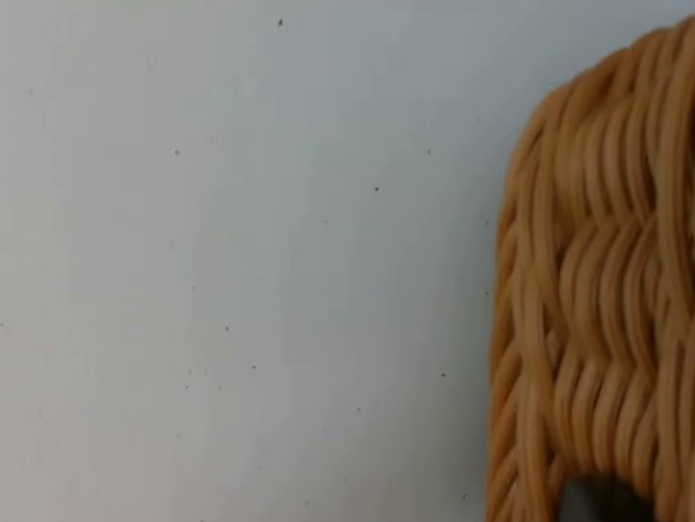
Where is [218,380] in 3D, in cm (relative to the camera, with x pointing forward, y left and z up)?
(19.8, 3.0, -2.8)

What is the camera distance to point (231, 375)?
7.86 inches

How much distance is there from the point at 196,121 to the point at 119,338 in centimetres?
5.3

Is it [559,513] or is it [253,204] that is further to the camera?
[253,204]

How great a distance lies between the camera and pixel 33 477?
0.567 feet

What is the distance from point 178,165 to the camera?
19.3 cm

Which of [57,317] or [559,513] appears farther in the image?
[57,317]

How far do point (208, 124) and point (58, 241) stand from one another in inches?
1.77

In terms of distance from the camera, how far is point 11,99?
0.563 ft

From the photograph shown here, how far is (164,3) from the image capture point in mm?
193

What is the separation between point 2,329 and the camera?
16.9 cm

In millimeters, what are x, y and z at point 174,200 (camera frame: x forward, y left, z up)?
(192, 39, 14)

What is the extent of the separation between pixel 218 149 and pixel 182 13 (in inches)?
1.23

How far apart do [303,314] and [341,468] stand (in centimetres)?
4.0

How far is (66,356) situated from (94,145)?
45mm

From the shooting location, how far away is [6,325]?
17.0 centimetres

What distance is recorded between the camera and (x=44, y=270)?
175 millimetres

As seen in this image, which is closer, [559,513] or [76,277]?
[559,513]

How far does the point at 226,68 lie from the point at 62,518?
0.352ft

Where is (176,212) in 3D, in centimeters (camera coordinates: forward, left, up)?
(19.3, 3.9, 1.1)

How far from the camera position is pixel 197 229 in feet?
0.643
